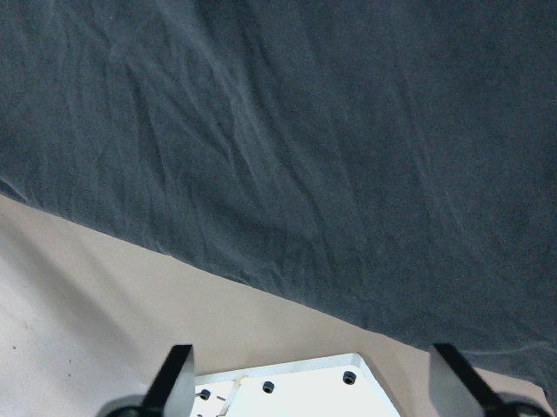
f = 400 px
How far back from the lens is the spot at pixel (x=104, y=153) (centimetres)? about 28.9 centimetres
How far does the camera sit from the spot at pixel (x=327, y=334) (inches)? about 10.9 inches
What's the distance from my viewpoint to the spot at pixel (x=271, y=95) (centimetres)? about 23.5 centimetres
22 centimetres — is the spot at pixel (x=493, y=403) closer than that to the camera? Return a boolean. true
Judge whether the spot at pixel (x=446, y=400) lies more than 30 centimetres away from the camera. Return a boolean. false
